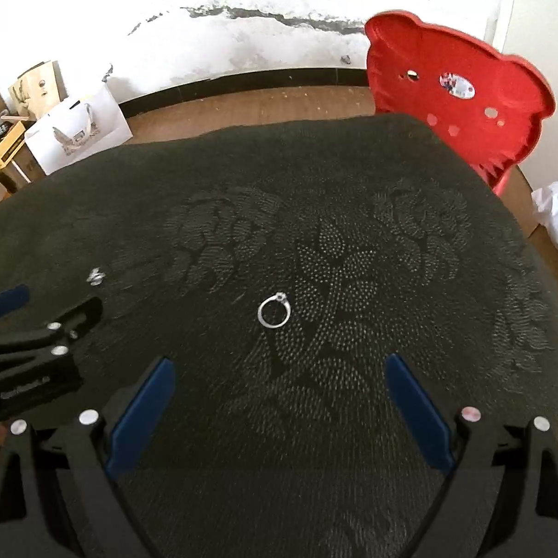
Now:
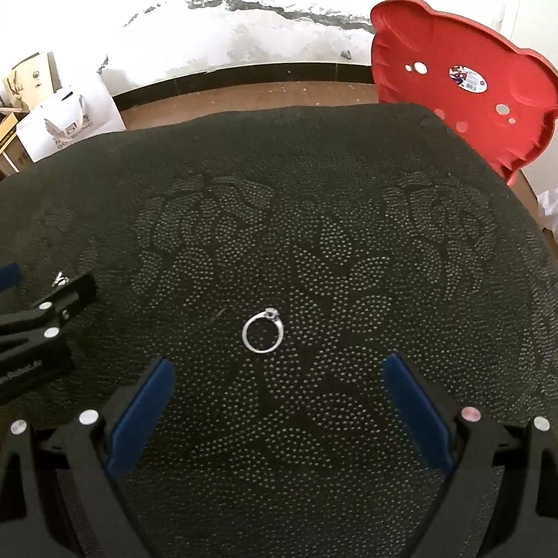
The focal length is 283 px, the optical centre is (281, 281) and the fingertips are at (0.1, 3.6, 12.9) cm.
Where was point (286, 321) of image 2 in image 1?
[293, 302]
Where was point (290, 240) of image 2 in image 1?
[295, 239]
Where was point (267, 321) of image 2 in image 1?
[278, 302]
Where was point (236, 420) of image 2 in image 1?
[254, 382]
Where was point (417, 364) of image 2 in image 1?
[399, 336]
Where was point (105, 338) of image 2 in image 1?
[141, 321]
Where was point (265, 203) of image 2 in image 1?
[273, 209]
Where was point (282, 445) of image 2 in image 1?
[291, 401]
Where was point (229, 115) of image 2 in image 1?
[238, 130]
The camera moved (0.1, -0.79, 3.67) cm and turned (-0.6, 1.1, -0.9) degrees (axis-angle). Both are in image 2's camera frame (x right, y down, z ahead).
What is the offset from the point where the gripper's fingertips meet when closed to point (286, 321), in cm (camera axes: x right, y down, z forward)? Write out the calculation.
Match in image 1: (293, 302)
Lens distortion: small
Without the rotation = (293, 302) rotated by (0.6, -1.1, 0.9) degrees = (287, 299)
Disparity in y = 299 - 321 = -22 px
Pixels from centre = 299 - 281 = 18 px
Depth = (focal length * move down - pixels from centre * move ahead) / disparity = (283 * (-0.79) - 18 * 3.67) / (-22) = (-223.57 - 66.06) / (-22) = -289.63 / (-22) = 13.2 cm
Right of the camera = (x - centre x) * depth / focal length = (286 - 281) * 13.2 / 283 = 0.2 cm
Down from the camera = (y - centre y) * depth / focal length = (321 - 281) * 13.2 / 283 = 1.9 cm
From the fingertips = (right, down, depth) - fingertips = (0.2, 1.9, 13.2) - (0.1, 3.6, 12.9) = (0.1, -1.7, 0.3) cm
Between the fingers? maybe
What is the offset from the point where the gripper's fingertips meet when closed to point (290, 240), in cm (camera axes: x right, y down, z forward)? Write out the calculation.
Match in image 1: (295, 239)
Lens distortion: small
Without the rotation = (295, 239) rotated by (0.6, -1.1, 0.9) degrees = (290, 236)
Disparity in y = 236 - 240 = -4 px, too small to triangulate
Depth by eye ≈ 15.8 cm
Right of the camera = (x - centre x) * depth / focal length = (290 - 281) * 15.8 / 283 = 0.5 cm
Down from the camera = (y - centre y) * depth / focal length = (240 - 281) * 15.8 / 283 = -2.3 cm
From the fingertips = (right, down, depth) - fingertips = (0.5, -2.3, 15.8) - (0.1, 3.6, 12.9) = (0.4, -5.9, 2.9) cm
Between the fingers? no
